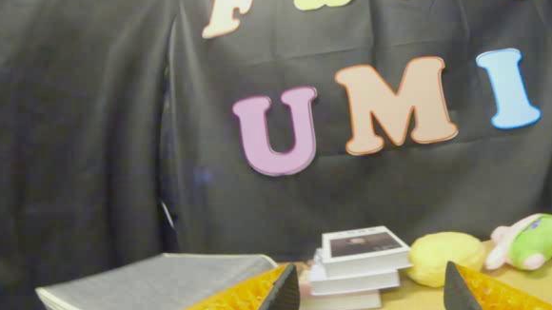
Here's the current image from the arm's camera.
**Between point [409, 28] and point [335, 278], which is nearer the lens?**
Point [335, 278]

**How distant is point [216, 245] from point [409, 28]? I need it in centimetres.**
115.0 centimetres

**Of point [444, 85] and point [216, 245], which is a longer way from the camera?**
Point [216, 245]

